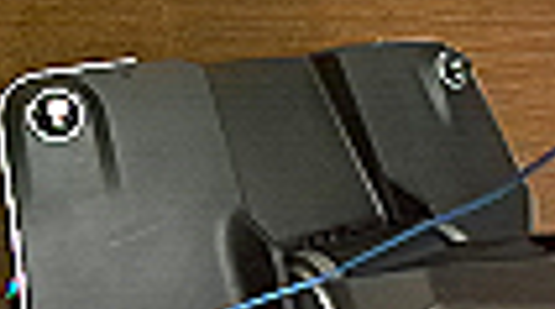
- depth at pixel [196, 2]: 77.1 cm
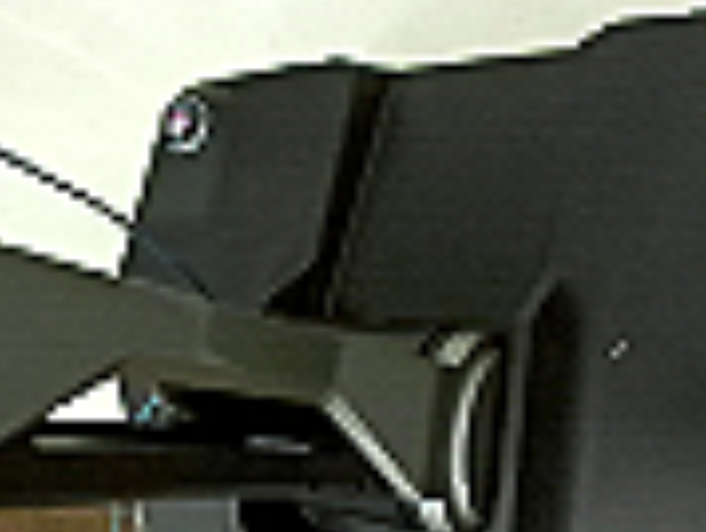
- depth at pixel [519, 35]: 83.5 cm
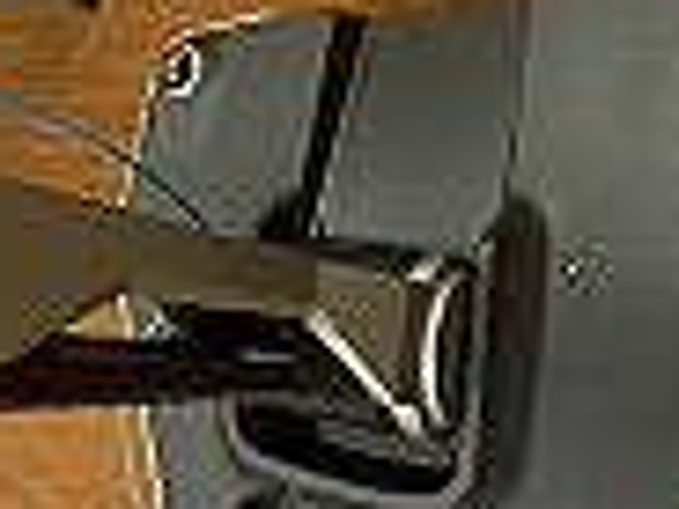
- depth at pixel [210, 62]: 68.1 cm
